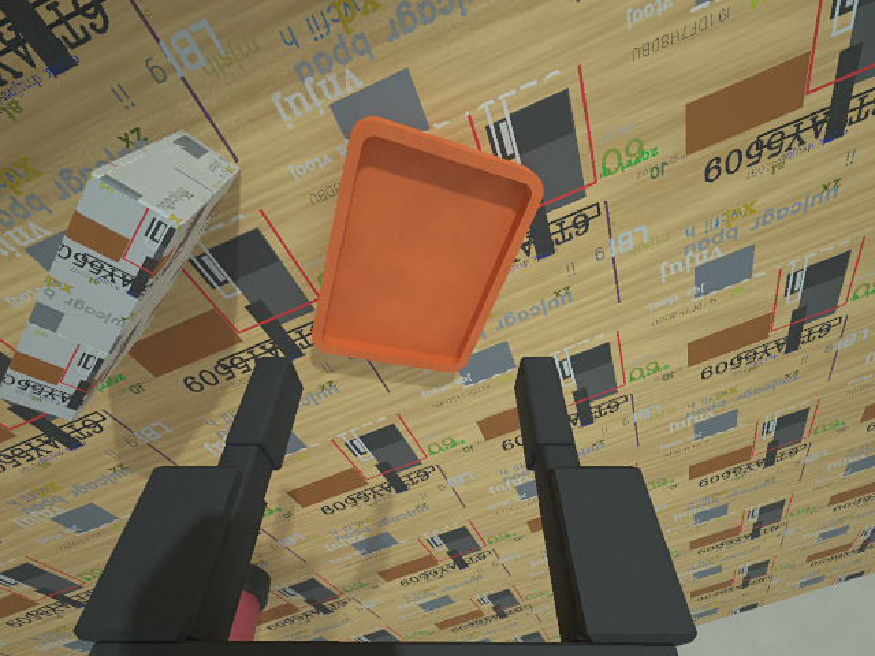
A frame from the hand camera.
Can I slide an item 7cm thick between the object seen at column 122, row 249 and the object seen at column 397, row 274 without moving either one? no
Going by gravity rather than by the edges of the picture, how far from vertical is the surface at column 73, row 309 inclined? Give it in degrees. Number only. 90
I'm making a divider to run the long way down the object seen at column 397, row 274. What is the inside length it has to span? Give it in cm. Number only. 11
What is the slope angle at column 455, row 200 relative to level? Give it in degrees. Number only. 0
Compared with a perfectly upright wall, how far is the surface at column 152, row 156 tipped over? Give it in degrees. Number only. 0
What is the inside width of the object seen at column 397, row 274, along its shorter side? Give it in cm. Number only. 8
